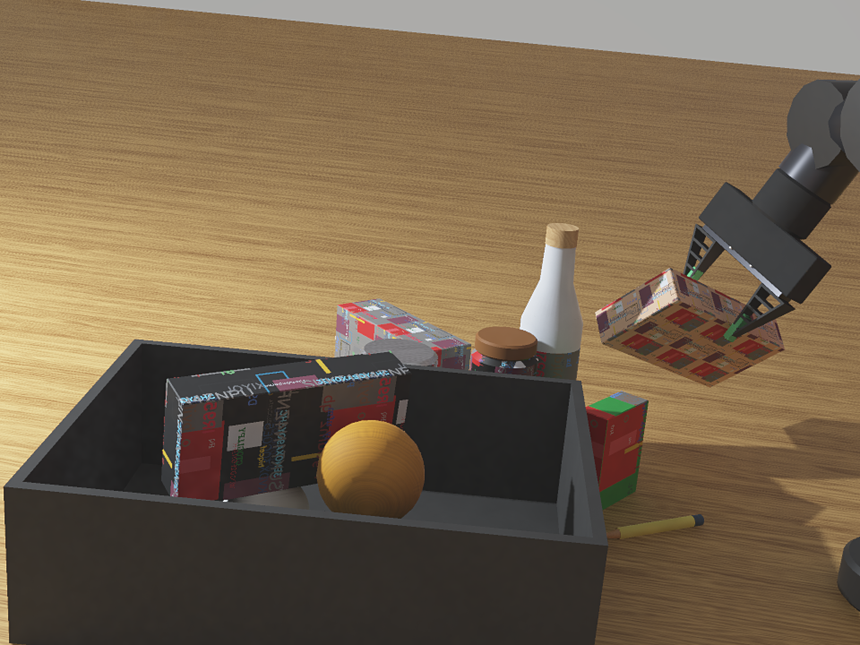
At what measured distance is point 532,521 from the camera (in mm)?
1068

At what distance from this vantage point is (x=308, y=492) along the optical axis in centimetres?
108.8

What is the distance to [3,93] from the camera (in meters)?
3.01

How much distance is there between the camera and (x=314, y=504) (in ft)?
3.50

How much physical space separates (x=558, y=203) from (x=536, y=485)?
127.2 cm

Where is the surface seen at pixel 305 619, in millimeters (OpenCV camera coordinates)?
(-84, 201, 823)

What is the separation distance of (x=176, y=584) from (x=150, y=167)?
5.347 ft

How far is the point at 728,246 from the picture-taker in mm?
1208

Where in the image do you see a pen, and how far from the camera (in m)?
(656, 527), 1.066 m

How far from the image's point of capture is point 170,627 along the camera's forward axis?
2.729 ft

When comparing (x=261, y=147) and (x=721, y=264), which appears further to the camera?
(x=261, y=147)

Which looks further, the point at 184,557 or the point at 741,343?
the point at 741,343

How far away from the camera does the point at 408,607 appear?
816 mm

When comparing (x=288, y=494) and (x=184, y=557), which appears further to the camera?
(x=288, y=494)

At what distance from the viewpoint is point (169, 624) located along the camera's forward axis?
0.83 m

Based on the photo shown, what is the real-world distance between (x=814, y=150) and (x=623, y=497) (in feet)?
1.21

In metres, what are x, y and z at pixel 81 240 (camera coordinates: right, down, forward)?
(-0.519, -0.122, 1.815)

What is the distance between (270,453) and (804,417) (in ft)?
2.29
